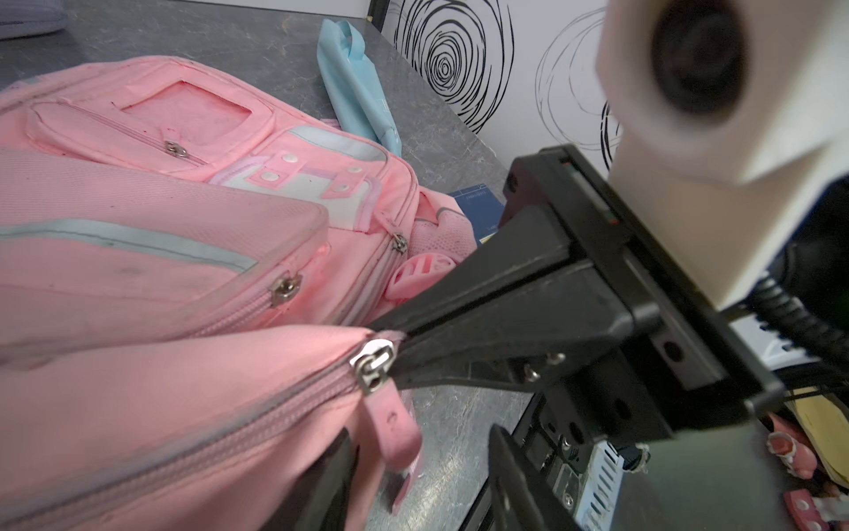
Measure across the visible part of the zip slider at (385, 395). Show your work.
Real span ~ 3.8 cm
Edges: (368, 341), (409, 466)
Apparent span = sqrt((409 - 368)**2 + (466 - 341)**2) = 132 px
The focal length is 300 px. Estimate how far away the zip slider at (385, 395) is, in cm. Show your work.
Depth = focal length * real span / apparent span = 300 * 3.8 / 132 = 8.6 cm
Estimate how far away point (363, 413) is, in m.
0.09
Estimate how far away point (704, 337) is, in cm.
8.2
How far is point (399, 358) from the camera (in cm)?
9.4
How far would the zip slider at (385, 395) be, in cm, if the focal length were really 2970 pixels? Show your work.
Depth = focal length * real span / apparent span = 2970 * 3.8 / 132 = 85.5 cm
